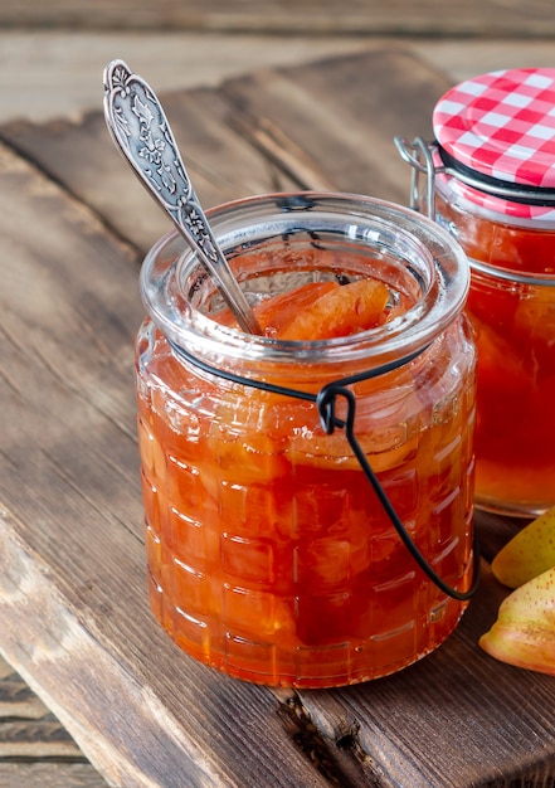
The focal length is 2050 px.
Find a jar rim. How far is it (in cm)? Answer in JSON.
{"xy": [308, 217], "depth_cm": 54.7}
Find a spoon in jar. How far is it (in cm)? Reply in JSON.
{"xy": [168, 176], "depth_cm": 50.5}
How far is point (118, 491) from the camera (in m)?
0.604
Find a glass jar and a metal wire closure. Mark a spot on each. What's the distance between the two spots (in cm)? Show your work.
Glass jar: pixel (287, 468), depth ≈ 49.9 cm
Metal wire closure: pixel (335, 423), depth ≈ 48.2 cm
Offset across the image ≈ 1.6 cm
Depth offset = 49.9 − 48.2 = 1.7 cm
Straight-line distance = √(offset across the image² + depth offset²) = √(1.6² + 1.7²) = 2.3 cm
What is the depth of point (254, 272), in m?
0.551
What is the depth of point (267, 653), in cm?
53.2
